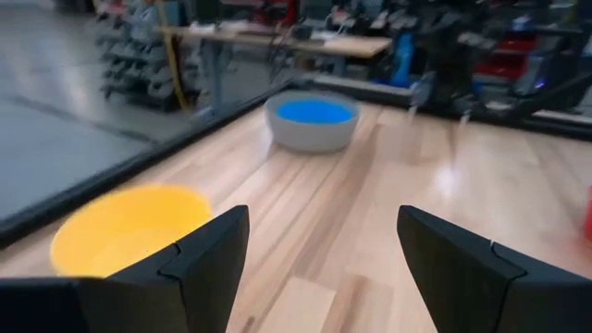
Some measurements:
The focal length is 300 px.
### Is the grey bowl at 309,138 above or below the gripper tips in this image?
above

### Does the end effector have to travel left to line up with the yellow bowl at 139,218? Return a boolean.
true

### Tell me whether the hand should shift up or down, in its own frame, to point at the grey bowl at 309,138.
down

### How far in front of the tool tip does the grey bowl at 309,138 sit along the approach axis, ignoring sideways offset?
344 mm

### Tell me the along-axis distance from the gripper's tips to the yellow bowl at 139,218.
169 mm

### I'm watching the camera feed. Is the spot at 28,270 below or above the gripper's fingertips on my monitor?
below

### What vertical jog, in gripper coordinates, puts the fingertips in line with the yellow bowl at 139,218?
95 mm down

